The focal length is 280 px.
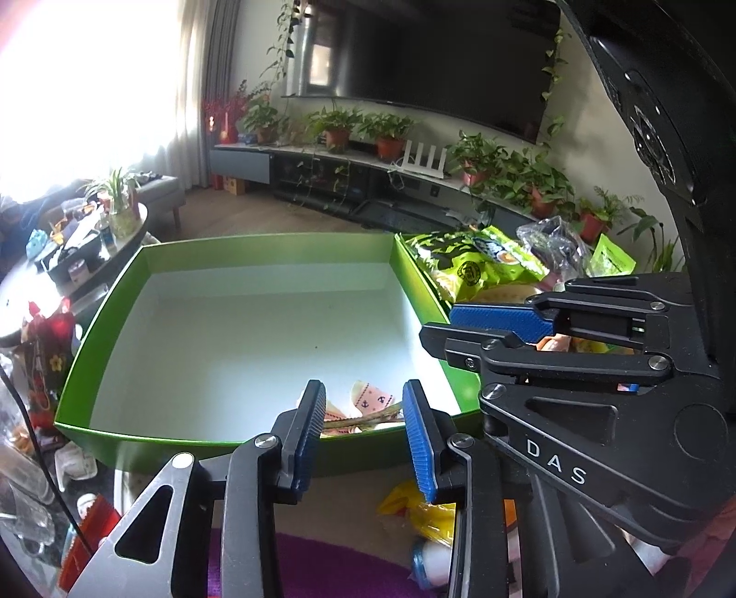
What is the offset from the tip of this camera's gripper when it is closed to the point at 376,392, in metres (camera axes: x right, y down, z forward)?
(0.009, 0.026, 0.086)

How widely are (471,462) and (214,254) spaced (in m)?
0.271

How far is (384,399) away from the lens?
0.697 ft

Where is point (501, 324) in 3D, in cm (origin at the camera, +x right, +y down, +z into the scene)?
(6.4, 0.5, 12.3)

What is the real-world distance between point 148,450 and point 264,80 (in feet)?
7.476

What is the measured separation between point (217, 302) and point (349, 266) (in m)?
0.145

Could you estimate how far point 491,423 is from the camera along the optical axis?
7.1cm

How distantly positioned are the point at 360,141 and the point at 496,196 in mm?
820

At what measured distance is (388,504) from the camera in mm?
148

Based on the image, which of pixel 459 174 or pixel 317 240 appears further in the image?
pixel 459 174

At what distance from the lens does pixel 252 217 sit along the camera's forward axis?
1.620m

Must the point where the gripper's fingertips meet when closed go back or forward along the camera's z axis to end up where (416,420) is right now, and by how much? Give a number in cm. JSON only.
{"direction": "back", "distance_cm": 4.2}

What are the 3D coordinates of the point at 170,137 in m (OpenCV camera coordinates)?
(-1.538, -1.392, 1.508)

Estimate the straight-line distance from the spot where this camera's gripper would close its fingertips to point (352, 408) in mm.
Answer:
80

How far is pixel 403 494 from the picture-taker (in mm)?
142

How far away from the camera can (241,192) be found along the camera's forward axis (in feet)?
6.242

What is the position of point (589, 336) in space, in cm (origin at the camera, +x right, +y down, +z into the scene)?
(9.7, 0.9, 9.5)

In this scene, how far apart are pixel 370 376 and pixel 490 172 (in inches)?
51.32

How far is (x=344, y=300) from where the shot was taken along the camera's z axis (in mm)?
299

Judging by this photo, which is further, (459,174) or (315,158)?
(315,158)

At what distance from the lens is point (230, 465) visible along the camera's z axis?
0.206 feet

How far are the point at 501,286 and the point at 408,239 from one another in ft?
0.347

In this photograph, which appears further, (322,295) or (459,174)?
(459,174)

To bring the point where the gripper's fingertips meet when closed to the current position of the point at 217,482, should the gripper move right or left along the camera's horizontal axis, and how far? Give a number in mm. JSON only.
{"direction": "left", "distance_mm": 42}

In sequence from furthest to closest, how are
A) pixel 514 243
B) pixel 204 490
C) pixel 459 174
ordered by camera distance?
1. pixel 459 174
2. pixel 514 243
3. pixel 204 490

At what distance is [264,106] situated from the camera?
1.436 meters

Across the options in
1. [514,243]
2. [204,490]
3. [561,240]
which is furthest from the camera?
[514,243]
